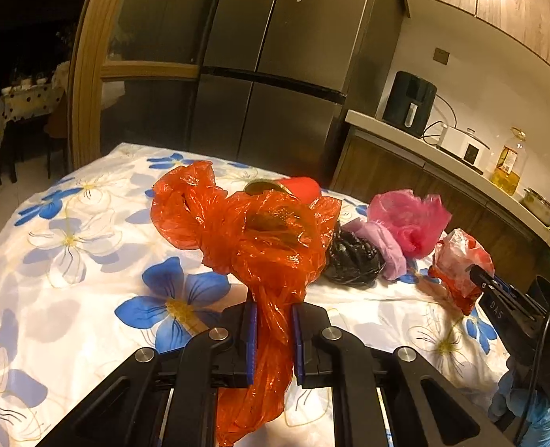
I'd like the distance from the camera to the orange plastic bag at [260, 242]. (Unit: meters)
0.100 m

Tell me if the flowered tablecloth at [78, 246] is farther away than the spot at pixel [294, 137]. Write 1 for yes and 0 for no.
0

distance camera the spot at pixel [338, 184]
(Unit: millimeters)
957 mm

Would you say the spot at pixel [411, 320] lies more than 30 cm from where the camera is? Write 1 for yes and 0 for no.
0

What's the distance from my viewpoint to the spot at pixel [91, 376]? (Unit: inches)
3.7 in

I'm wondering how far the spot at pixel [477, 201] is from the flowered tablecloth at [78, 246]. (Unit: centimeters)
104.1 cm

